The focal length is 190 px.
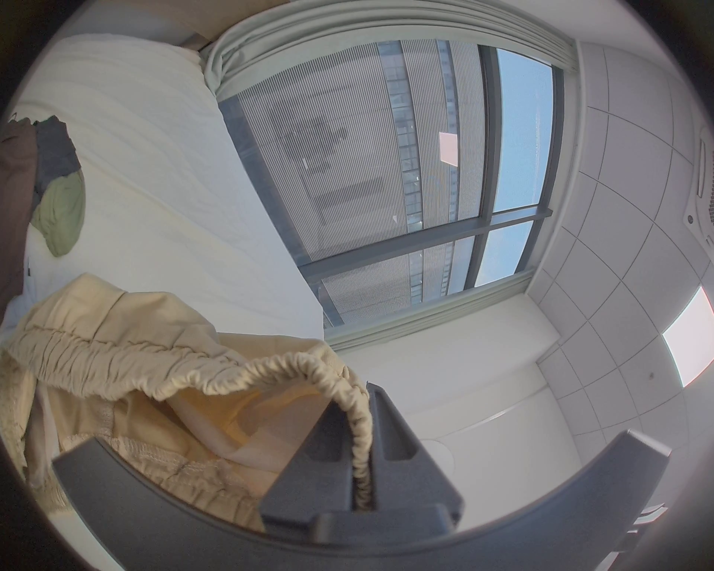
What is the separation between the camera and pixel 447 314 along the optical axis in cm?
201.8

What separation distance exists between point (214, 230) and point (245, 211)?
11.43 inches

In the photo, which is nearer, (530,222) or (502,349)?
(530,222)

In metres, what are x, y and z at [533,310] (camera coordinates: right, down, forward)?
(2.364, 0.333, 1.990)

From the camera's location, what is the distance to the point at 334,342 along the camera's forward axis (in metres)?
1.960

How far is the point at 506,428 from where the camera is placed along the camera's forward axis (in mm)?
1691

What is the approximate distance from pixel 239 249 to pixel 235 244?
1.09 inches

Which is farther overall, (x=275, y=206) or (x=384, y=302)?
(x=384, y=302)

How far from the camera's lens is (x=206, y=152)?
521mm

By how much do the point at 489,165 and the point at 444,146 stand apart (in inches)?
16.79

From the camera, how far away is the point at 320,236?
1.414 meters

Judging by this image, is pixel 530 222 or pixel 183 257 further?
pixel 530 222

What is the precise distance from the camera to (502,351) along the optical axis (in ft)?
6.079

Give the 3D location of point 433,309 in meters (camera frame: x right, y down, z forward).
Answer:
(0.794, 0.236, 1.884)

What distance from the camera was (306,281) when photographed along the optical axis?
4.774 feet

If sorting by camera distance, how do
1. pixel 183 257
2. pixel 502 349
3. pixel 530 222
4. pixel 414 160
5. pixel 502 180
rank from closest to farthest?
pixel 183 257 < pixel 414 160 < pixel 502 180 < pixel 530 222 < pixel 502 349

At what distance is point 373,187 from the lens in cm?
121.9

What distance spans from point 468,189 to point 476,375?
1884mm

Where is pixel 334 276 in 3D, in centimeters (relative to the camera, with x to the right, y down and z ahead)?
(-17.1, -8.1, 155.6)

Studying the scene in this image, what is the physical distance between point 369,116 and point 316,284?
4.084ft

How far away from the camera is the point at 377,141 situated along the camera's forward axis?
100.1 centimetres

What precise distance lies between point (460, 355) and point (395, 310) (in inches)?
36.70

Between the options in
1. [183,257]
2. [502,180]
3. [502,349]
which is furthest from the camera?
[502,349]
